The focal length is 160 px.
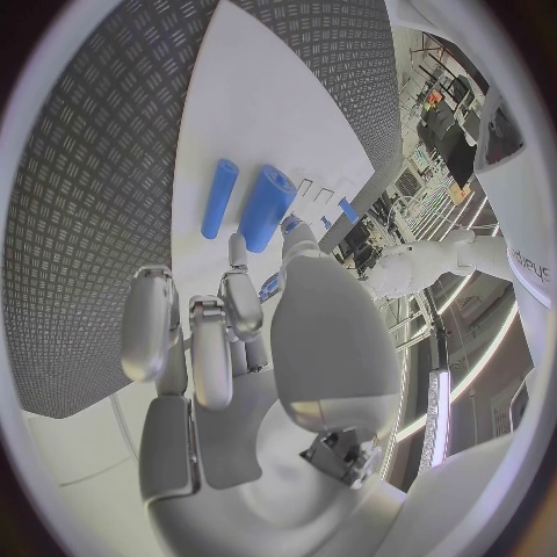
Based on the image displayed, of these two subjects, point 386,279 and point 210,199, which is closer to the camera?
point 210,199

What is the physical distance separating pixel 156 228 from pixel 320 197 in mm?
221

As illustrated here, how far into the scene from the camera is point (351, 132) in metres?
0.145

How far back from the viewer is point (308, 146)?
0.128m

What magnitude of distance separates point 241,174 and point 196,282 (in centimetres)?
12.3

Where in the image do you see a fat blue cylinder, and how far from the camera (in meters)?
(266, 208), 0.119 meters

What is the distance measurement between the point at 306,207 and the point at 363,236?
1949 millimetres

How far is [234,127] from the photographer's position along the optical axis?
7.8 cm

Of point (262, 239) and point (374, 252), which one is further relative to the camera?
point (374, 252)

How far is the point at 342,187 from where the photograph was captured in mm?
248

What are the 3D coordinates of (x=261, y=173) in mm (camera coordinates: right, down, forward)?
(-9, -65, 111)

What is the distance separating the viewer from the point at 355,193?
0.312 meters

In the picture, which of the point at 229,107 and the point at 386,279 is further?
the point at 386,279

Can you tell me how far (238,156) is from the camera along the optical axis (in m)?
0.096

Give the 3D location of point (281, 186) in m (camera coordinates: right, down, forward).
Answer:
(0.006, -0.056, 0.111)

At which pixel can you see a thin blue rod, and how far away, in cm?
[218,197], 9.6 cm

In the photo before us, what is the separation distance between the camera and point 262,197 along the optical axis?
0.115 metres

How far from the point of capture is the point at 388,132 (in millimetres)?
199
